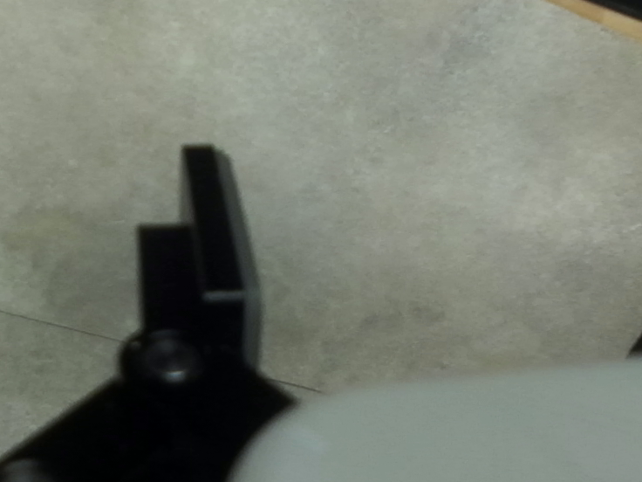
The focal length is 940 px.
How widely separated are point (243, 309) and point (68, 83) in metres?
0.20

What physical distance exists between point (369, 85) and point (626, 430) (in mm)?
237

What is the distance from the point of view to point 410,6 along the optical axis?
0.30 m

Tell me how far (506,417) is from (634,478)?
10 mm

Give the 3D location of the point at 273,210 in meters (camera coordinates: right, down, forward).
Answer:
(-0.017, -0.011, 0.326)

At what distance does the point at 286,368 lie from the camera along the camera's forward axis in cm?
36.2

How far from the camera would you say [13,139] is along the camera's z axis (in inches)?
11.47

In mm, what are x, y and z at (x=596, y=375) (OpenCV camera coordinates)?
(23, 11, 88)

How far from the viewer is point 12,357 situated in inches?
13.12

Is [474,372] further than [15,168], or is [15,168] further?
[474,372]

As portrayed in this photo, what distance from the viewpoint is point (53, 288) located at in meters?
0.32

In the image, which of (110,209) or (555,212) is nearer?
(110,209)

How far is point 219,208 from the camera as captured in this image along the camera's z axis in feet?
0.41

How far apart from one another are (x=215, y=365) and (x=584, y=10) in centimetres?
24.6

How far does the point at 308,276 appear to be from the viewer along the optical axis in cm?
34.3

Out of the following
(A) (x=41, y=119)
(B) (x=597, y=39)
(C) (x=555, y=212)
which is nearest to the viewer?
(A) (x=41, y=119)

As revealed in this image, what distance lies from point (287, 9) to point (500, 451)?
0.23 meters

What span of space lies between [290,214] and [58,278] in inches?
3.31

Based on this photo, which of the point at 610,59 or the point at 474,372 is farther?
the point at 474,372

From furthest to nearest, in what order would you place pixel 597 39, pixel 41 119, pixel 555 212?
pixel 555 212, pixel 597 39, pixel 41 119

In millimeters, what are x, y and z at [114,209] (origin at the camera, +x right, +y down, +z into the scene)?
(-70, -10, 312)

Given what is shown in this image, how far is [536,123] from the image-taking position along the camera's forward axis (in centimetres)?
33.2

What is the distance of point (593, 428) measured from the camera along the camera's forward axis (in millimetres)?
83
